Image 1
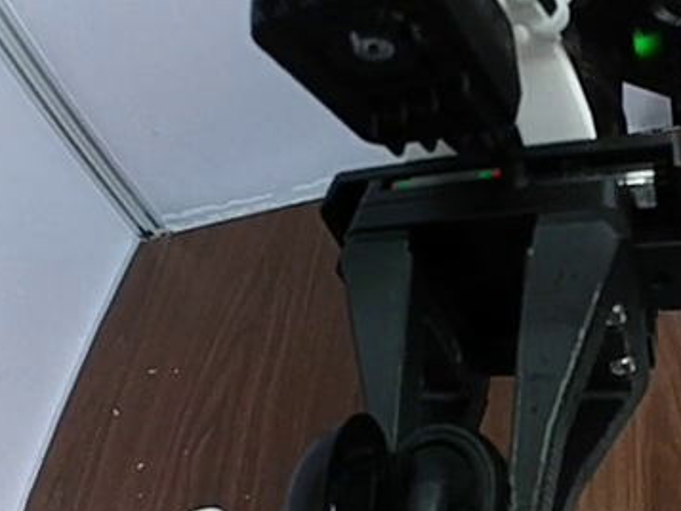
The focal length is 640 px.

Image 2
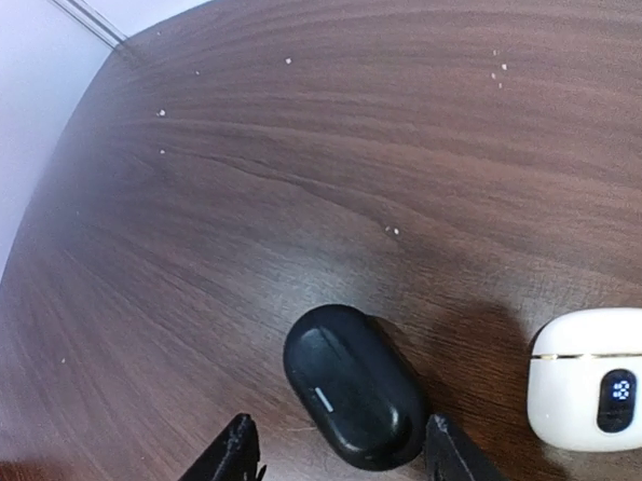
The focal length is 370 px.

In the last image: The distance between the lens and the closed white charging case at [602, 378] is 0.08 metres.
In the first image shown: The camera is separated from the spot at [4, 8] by 0.69 metres.
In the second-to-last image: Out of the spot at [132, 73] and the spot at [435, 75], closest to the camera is the spot at [435, 75].
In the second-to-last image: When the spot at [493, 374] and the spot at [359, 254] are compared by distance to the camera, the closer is the spot at [359, 254].
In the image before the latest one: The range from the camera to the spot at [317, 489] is 0.11 metres.
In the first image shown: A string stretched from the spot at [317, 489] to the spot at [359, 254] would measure 0.06 metres.
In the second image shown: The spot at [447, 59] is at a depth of 0.17 metres.
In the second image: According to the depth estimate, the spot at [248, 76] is 0.25 metres from the camera.
